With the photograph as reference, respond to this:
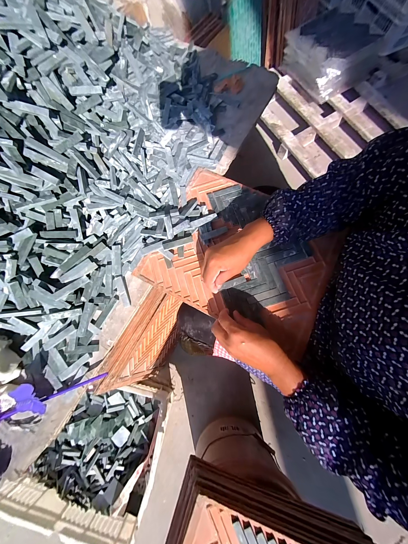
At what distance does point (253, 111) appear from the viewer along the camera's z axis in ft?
1.664

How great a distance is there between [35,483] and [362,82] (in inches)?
84.82

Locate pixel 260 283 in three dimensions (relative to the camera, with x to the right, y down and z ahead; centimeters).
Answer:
(11.3, 2.3, 38.7)

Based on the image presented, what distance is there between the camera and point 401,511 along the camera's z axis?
19.6 centimetres

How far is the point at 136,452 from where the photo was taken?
2.115ft

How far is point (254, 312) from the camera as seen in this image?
1.207 ft

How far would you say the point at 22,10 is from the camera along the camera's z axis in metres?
0.323

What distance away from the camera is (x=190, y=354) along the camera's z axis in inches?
31.68

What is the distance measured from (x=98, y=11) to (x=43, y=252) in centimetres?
48.1

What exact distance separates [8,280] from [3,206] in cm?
12.7

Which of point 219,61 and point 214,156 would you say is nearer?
point 214,156

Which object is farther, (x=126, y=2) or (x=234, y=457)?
(x=126, y=2)

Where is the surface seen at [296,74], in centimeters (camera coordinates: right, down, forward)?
(49.2, -104.4, 103.2)

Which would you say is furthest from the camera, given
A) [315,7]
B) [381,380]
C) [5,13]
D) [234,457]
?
[315,7]

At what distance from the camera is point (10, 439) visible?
1.090 ft

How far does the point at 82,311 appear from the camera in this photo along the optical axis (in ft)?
1.221

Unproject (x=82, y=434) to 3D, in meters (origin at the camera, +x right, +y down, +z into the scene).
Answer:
(-0.411, 0.551, 0.660)

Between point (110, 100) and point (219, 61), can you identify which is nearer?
point (110, 100)

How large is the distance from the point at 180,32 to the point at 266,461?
1.567 meters

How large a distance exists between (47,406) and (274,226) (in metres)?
0.504

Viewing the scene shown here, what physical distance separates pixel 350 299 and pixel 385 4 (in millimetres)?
1567

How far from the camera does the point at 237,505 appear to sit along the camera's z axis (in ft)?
1.113

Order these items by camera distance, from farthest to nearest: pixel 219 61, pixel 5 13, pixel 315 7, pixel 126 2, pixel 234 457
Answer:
1. pixel 315 7
2. pixel 126 2
3. pixel 219 61
4. pixel 234 457
5. pixel 5 13
